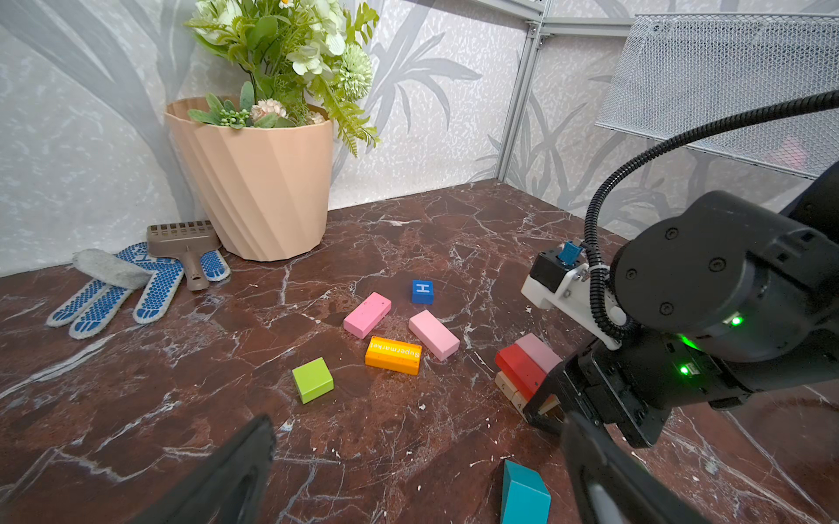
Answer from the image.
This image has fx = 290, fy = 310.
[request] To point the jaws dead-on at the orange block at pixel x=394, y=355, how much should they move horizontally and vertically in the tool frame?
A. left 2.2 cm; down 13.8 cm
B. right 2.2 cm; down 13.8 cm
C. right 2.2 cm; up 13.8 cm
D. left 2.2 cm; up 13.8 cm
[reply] A. left 2.2 cm; down 13.8 cm
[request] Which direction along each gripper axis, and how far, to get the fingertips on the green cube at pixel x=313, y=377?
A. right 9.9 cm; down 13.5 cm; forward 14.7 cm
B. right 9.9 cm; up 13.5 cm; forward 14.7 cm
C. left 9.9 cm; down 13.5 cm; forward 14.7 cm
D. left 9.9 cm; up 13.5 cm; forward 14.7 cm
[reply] C. left 9.9 cm; down 13.5 cm; forward 14.7 cm
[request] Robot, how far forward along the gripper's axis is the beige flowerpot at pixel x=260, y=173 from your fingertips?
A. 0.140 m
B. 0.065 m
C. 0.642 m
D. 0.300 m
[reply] D. 0.300 m
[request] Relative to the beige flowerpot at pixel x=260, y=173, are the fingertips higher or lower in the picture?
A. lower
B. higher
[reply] A. lower
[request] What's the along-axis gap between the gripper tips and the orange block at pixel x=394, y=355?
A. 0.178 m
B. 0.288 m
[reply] A. 0.178 m
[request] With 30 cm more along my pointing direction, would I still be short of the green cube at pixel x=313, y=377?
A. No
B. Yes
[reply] A. No
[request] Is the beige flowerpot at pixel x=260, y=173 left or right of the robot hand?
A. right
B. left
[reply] B. left
